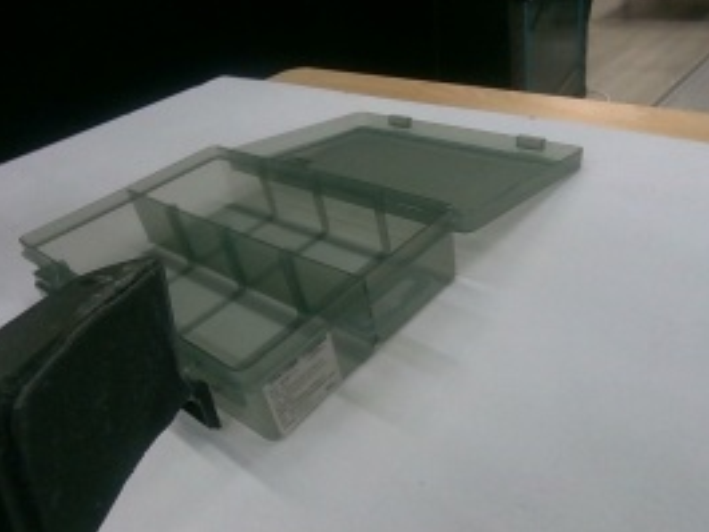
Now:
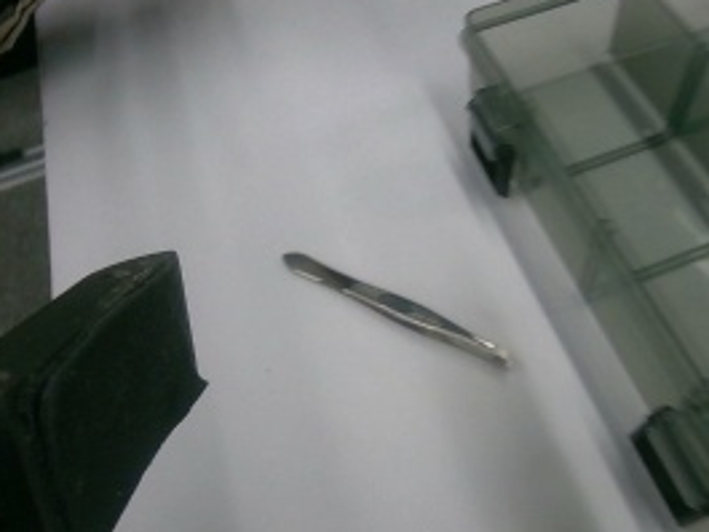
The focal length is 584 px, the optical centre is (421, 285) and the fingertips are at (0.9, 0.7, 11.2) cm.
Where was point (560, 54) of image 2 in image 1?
[113, 250]
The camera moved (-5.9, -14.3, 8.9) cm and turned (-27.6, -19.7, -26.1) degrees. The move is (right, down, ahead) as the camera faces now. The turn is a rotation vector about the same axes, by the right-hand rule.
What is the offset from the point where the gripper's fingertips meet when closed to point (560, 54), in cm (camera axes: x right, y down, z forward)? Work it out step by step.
Same point in image 1: (113, 250)
Lens distortion: small
With the camera's turn undone = (113, 250) rotated by (27.6, 19.7, 26.1) degrees = (416, -145)
Shift in y = -145 - 54 = -199 px
Pixels from centre = -145 - 285 = -430 px
Depth = (focal length * move down - pixels from centre * move ahead) / shift = (584 * (-14.3) - (-430) * 8.9) / (-199) = (-8351.2 - (-3827)) / (-199) = -4524.2 / (-199) = 22.7 cm
Right of the camera = (x - centre x) * depth / focal length = (560 - 421) * 22.7 / 584 = 5.4 cm
Down from the camera = (y - centre y) * depth / focal length = (54 - 285) * 22.7 / 584 = -9.0 cm
Offset = (right, down, depth) - fingertips = (5.4, -9.0, 22.7) - (0.9, 0.7, 11.2) = (4.5, -9.7, 11.5) cm
Between the fingers? no
